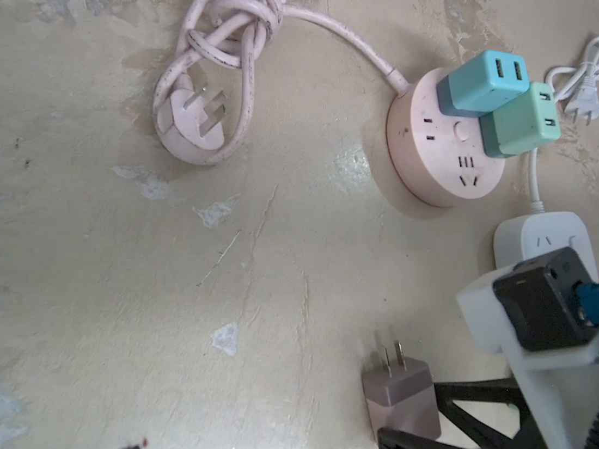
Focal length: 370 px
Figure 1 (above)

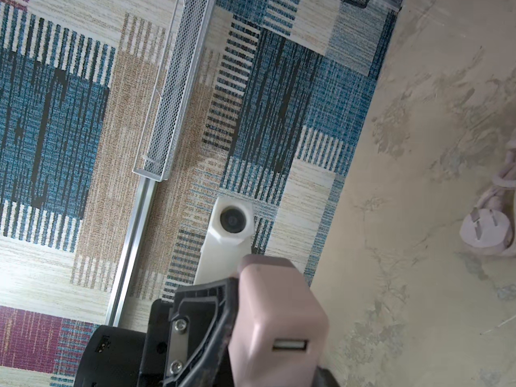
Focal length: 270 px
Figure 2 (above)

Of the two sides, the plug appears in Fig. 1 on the right.
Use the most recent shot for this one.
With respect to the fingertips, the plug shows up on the right side of the frame.
